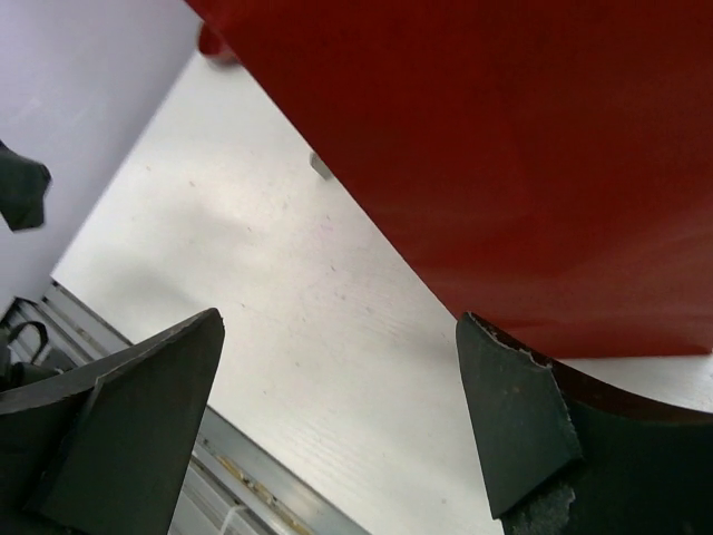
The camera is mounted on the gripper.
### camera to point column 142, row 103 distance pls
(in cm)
78.8

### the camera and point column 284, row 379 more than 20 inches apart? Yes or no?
No.

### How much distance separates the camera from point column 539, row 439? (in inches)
3.3

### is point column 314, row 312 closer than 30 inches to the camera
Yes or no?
Yes.

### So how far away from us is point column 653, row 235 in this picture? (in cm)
14.3

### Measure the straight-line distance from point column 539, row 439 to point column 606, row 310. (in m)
0.137

